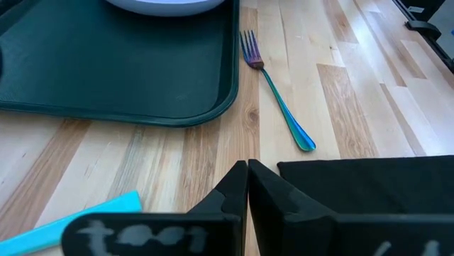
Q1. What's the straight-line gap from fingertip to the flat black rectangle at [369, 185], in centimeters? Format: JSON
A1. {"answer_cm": 17.2}

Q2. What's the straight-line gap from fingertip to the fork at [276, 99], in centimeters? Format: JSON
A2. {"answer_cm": 18.8}

